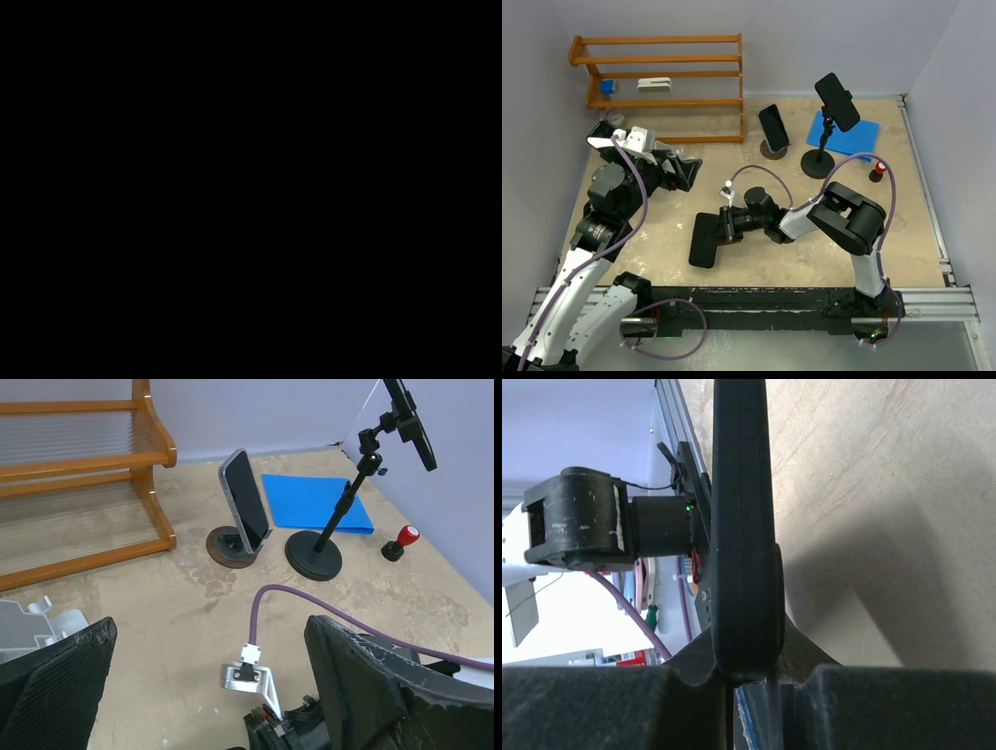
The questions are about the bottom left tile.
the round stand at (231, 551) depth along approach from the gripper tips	13 inches
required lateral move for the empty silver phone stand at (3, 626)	left
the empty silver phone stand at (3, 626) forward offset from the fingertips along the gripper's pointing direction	4 inches
